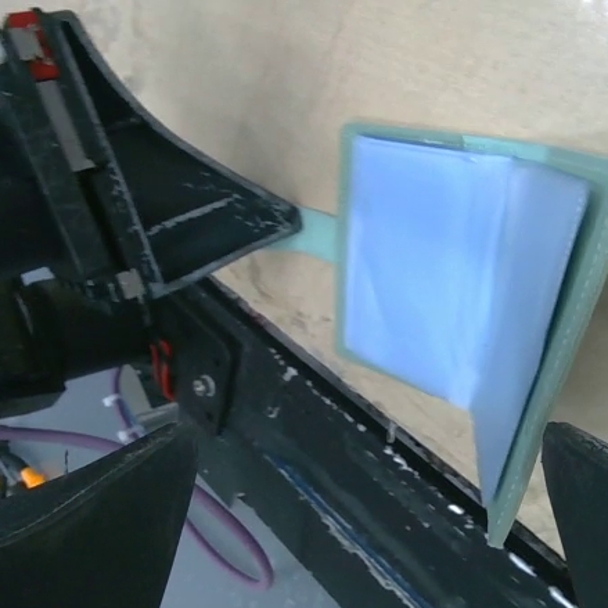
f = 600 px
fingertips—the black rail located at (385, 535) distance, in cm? 16.2 centimeters
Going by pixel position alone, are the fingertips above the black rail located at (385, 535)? yes
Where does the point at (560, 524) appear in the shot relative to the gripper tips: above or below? below
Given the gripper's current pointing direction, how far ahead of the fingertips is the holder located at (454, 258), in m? 0.090 meters
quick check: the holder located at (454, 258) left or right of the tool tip right
